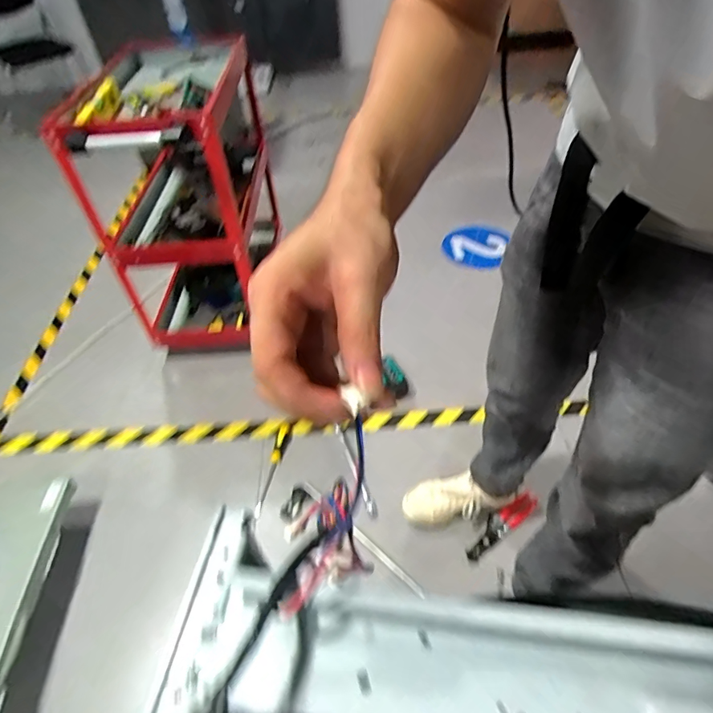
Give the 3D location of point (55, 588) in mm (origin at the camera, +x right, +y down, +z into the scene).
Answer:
(-615, 476, 924)

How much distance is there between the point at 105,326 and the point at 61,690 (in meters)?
1.04

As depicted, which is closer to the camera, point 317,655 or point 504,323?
point 317,655

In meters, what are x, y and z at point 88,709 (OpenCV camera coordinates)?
(-0.526, 0.694, 0.888)

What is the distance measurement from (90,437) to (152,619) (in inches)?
20.32

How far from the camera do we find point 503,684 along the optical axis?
189mm

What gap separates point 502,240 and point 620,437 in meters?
1.30

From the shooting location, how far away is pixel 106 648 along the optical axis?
0.95 metres

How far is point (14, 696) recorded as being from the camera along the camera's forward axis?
81.7cm

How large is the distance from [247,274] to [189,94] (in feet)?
1.39

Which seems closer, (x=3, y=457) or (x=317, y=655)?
(x=317, y=655)

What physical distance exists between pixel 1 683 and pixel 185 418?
2.081 feet

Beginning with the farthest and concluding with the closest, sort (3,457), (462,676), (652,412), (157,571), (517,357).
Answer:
1. (3,457)
2. (157,571)
3. (517,357)
4. (652,412)
5. (462,676)

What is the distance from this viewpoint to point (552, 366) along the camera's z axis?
0.68m

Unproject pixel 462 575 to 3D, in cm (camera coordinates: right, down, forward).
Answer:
(22.4, 46.4, 95.8)

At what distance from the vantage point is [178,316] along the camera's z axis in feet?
4.78

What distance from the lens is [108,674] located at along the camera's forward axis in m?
0.94

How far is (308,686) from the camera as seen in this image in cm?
19.1

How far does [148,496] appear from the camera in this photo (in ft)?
3.65

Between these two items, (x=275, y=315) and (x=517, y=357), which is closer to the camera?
(x=275, y=315)

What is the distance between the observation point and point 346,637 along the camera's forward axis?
8.12 inches

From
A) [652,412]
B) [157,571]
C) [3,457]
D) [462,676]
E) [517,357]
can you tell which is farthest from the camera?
[3,457]

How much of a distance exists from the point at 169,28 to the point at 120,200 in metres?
0.68
